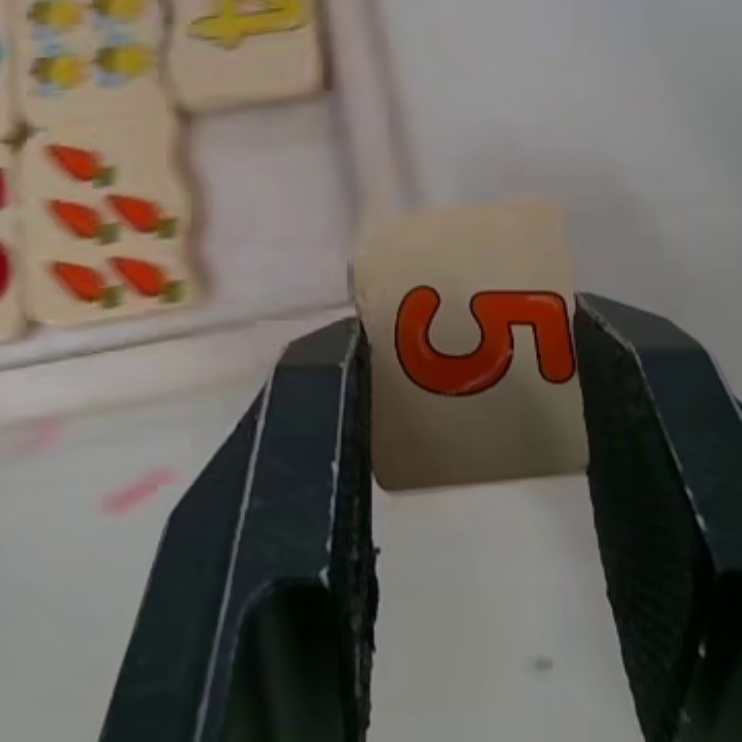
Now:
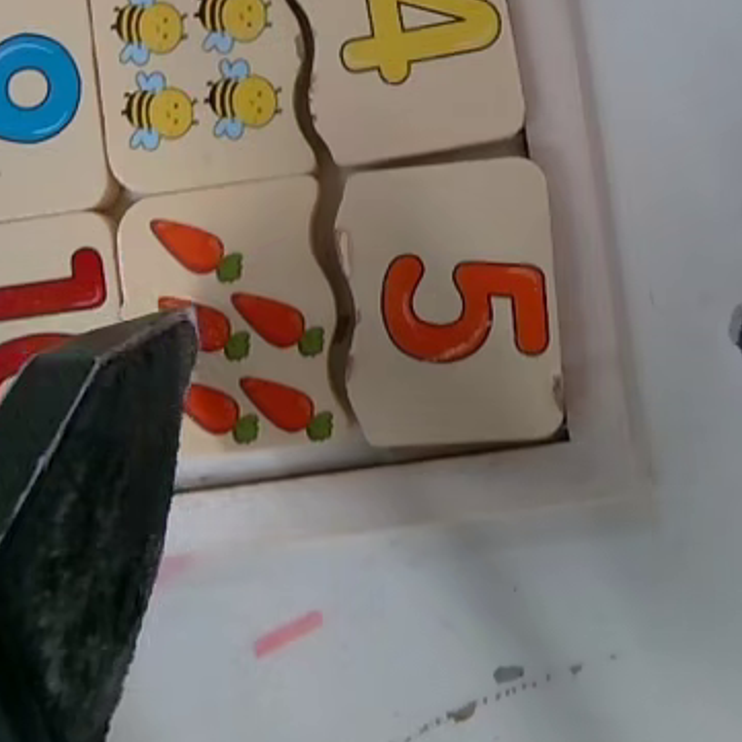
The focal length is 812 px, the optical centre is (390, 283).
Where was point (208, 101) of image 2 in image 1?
[97, 62]
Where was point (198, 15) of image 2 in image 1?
[92, 6]
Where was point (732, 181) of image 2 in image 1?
[491, 112]
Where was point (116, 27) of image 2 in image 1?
[30, 16]
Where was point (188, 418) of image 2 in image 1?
[64, 291]
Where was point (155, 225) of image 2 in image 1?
[48, 148]
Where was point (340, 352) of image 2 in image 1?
[193, 237]
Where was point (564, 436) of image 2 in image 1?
hidden
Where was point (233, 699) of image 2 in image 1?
[91, 549]
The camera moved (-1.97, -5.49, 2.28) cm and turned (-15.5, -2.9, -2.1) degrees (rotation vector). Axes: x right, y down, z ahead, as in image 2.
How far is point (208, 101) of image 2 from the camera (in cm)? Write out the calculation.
In image 1: (97, 62)
Lens distortion: small
Without the rotation = (97, 62) rotated by (15.5, 2.9, 2.1) degrees = (123, -204)
Parallax in y = -204 - 101 = -305 px
Pixels from centre = -204 - 283 = -487 px
Depth = (focal length · move down - pixels from centre · move ahead) / parallax = (812 · (-5.49) - (-487) · 2.28) / (-305) = (-4457.88 - (-1110.36)) / (-305) = -3347.52 / (-305) = 11.0 cm
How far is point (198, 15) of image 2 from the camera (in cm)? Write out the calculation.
In image 1: (92, 6)
Lens distortion: small
Without the rotation = (92, 6) rotated by (15.5, 2.9, 2.1) degrees = (114, -276)
Parallax in y = -276 - 15 = -291 px
Pixels from centre = -276 - 283 = -559 px
Depth = (focal length · move down - pixels from centre · move ahead) / parallax = (812 · (-5.49) - (-559) · 2.28) / (-291) = (-4457.88 - (-1274.52)) / (-291) = -3183.36 / (-291) = 10.9 cm
